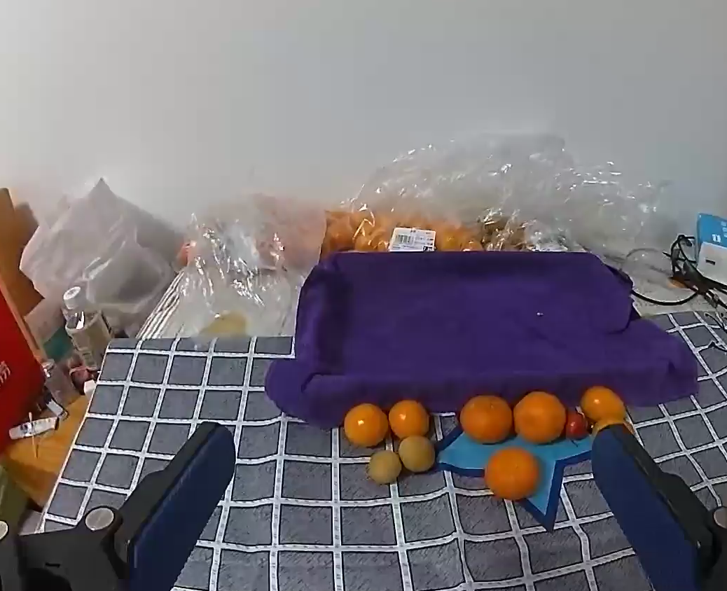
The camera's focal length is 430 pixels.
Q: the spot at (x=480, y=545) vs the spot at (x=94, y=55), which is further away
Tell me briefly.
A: The spot at (x=94, y=55), I'd say.
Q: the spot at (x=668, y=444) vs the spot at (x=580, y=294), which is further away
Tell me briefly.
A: The spot at (x=580, y=294), I'd say.
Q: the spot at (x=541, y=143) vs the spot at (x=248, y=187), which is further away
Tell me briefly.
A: The spot at (x=248, y=187), I'd say.
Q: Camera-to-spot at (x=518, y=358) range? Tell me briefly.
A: It's 38.7 centimetres away.
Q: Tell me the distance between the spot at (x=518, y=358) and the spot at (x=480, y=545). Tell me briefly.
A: Estimated: 19.4 centimetres.
